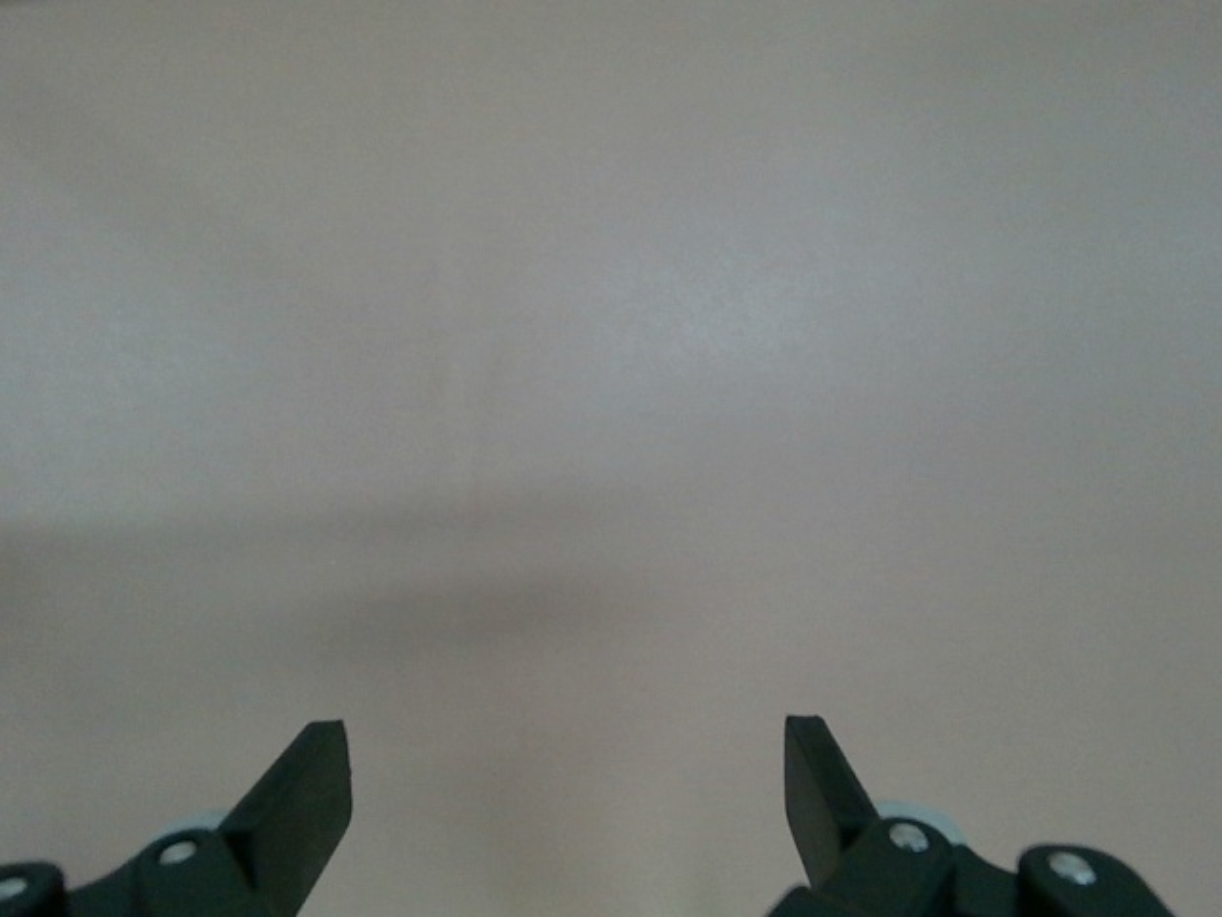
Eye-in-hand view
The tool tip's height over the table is 488 mm.
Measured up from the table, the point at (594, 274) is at 0 mm.
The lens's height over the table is 646 mm.
